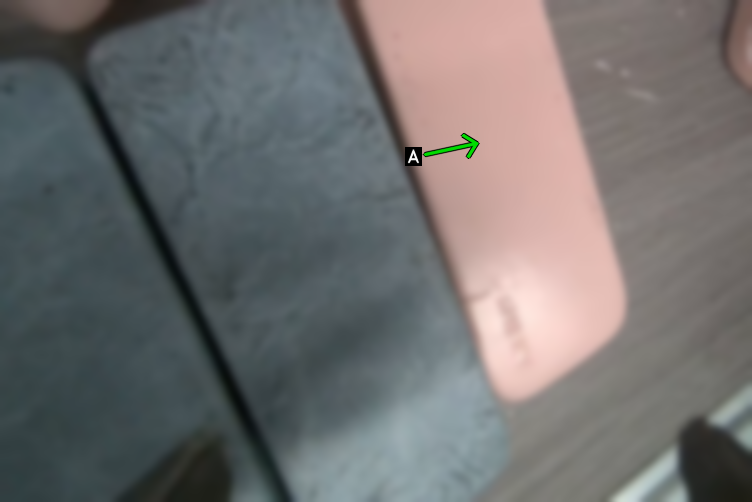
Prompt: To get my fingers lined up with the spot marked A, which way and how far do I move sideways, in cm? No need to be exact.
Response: The lateral offset of the spot marked A from the gripper fingertips is 1 cm to the right.

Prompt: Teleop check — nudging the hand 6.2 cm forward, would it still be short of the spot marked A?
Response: Yep

